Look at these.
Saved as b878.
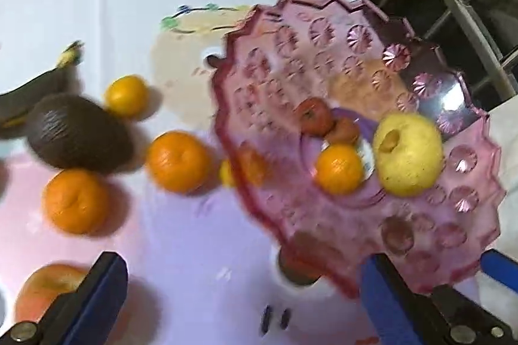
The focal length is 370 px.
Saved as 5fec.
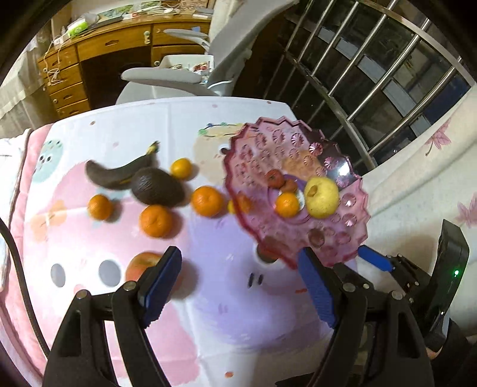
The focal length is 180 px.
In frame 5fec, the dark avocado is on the left.
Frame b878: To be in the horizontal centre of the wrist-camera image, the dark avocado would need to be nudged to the right.
